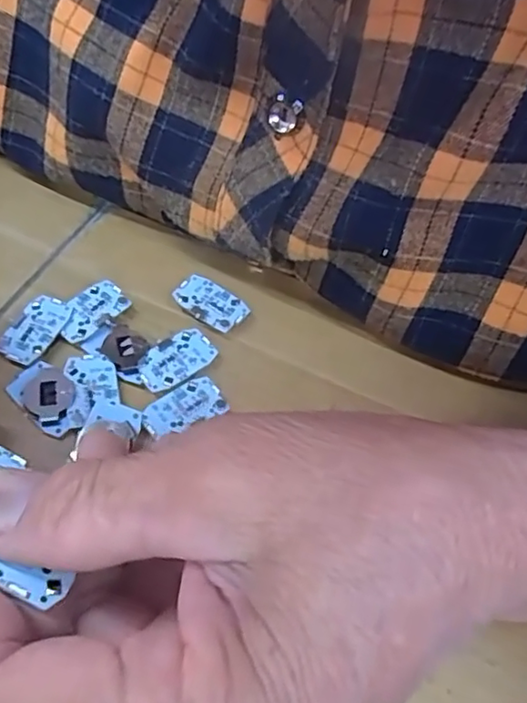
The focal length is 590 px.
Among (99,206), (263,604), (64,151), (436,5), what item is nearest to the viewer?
(263,604)

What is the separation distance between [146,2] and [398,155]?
0.345 feet

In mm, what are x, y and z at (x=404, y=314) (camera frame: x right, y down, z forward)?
(53, -14, 224)

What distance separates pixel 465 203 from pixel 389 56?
5.2 cm

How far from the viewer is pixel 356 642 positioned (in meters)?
0.10

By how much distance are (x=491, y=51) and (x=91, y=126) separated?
0.15 meters

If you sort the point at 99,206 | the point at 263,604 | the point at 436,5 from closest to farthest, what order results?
the point at 263,604 < the point at 436,5 < the point at 99,206

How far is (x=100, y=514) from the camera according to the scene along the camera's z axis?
11.7 centimetres

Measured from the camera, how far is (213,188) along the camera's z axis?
0.22 metres

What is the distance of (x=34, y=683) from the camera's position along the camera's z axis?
101 millimetres

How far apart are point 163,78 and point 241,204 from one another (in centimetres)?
5.3

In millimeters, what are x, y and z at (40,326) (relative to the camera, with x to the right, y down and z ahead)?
(-84, -9, 222)

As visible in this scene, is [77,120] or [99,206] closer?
[77,120]

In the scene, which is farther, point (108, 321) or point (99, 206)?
point (99, 206)

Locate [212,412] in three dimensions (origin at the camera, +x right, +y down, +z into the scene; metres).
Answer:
(-0.018, 0.022, 0.212)

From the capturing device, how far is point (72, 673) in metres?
0.10

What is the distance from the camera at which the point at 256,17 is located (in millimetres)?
184

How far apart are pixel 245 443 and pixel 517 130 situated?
0.12m

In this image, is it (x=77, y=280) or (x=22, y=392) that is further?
(x=77, y=280)

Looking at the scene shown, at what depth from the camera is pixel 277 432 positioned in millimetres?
116

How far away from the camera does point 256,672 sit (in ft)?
0.30

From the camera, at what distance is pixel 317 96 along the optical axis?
0.20 meters

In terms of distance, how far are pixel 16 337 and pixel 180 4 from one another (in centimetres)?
13.1
